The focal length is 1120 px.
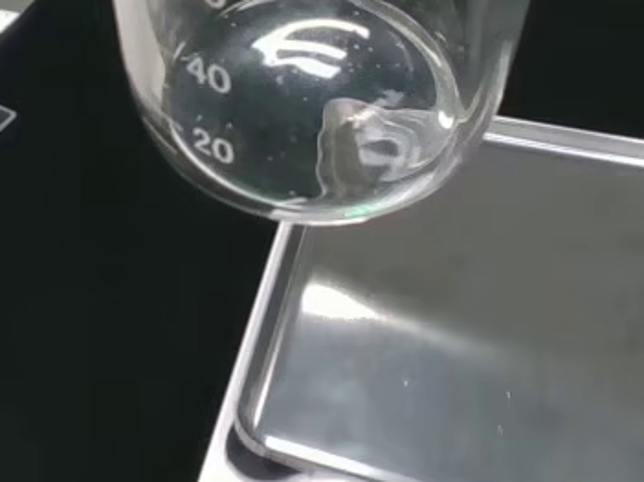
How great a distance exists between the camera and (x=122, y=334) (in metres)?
0.43

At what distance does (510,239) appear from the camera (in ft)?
1.30

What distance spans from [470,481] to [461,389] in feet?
0.10

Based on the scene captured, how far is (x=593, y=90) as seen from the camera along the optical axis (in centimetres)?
54.2

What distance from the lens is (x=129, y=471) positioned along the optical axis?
15.64 inches

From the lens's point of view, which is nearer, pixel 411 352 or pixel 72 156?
pixel 411 352

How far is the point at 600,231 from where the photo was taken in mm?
399

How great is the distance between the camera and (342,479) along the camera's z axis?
34.7 cm

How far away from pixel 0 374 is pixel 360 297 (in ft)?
0.47

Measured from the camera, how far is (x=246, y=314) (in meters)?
0.44

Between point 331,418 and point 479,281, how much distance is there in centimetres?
7.6

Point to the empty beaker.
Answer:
(318, 32)

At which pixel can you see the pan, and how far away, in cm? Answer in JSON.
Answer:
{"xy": [573, 345], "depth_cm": 36.6}

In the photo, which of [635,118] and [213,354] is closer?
[213,354]

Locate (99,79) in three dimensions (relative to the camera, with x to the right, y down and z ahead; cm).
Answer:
(-10.6, -7.7, 53.4)

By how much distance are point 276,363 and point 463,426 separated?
6.2 cm

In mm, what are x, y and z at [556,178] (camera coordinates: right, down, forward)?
(87, -23, 416)

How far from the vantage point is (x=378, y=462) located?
33.5cm

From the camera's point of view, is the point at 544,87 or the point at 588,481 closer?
the point at 588,481
